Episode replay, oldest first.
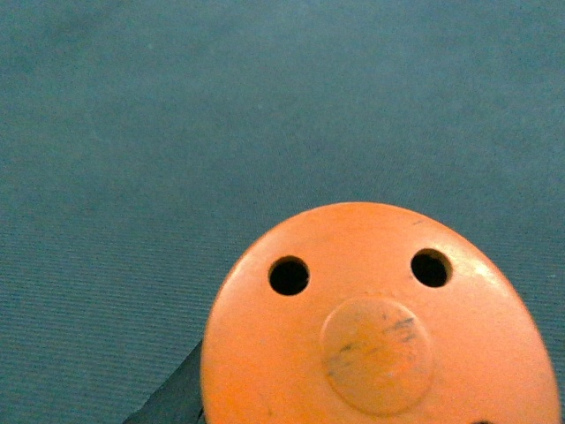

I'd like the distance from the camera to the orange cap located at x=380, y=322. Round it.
7 centimeters
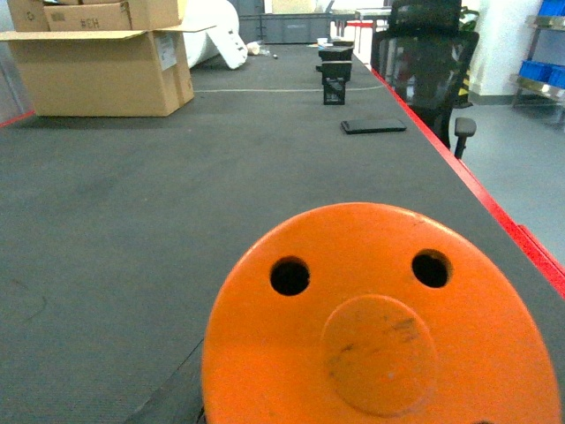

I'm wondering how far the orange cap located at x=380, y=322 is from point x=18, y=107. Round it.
154 centimeters
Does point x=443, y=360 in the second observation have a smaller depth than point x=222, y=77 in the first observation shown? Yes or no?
yes
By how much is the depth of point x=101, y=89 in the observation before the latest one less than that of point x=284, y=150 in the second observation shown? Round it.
52 centimeters
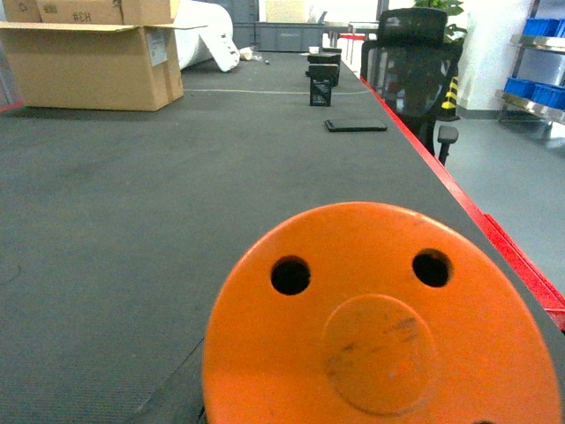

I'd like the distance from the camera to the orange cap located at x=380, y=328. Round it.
8 centimeters
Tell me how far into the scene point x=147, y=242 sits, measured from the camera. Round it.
51 centimeters
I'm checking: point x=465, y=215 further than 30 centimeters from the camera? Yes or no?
yes
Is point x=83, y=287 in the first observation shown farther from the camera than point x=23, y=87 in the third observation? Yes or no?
no
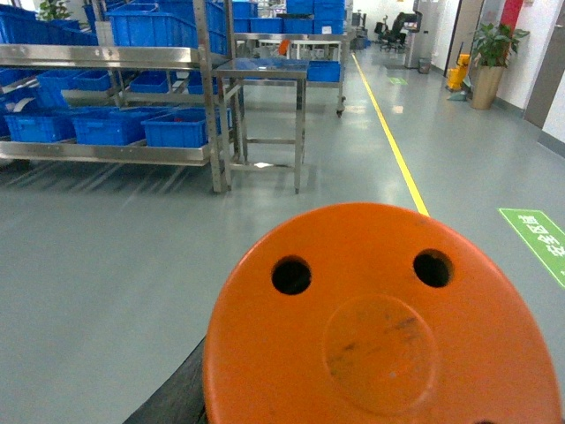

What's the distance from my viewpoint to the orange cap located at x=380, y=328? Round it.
7 centimeters
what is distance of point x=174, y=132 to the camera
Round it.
210 centimeters
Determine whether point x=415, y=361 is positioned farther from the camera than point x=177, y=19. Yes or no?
no
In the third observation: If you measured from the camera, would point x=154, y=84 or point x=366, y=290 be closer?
point x=366, y=290
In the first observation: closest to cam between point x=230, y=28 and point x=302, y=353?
point x=302, y=353
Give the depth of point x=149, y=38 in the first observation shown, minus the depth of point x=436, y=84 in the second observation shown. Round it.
-134 centimeters
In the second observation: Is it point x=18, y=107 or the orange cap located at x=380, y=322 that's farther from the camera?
point x=18, y=107
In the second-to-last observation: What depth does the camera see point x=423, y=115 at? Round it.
183 centimeters
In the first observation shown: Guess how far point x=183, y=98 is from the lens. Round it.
33 centimeters
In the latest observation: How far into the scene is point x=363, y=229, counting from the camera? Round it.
9 centimeters
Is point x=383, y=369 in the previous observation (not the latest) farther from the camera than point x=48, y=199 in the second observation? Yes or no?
no
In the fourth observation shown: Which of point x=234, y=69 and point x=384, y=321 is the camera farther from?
point x=234, y=69
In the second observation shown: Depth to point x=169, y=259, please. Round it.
51 centimeters
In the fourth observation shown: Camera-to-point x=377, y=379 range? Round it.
7 centimeters
